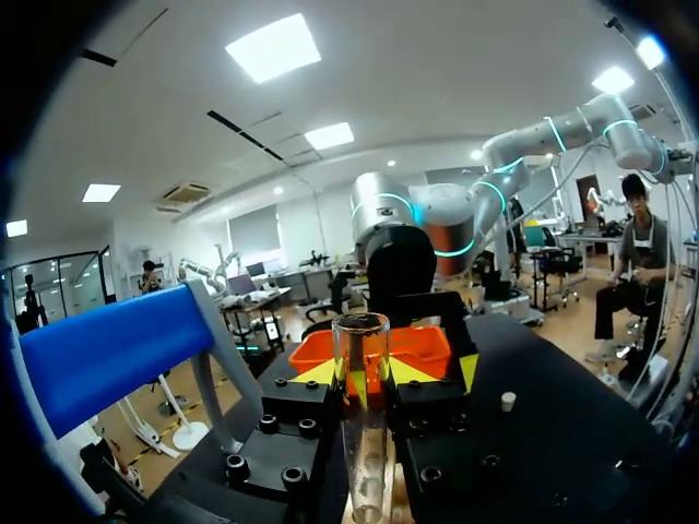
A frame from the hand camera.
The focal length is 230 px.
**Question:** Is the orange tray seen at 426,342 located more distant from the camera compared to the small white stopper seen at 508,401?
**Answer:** yes

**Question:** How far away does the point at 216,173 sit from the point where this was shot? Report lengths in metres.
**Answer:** 2.818

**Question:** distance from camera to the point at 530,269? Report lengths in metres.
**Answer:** 3.649

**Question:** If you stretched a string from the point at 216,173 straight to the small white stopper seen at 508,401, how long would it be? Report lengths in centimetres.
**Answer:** 393.2

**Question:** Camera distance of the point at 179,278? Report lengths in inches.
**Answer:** 84.1

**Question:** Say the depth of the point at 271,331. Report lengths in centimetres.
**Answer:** 263.1

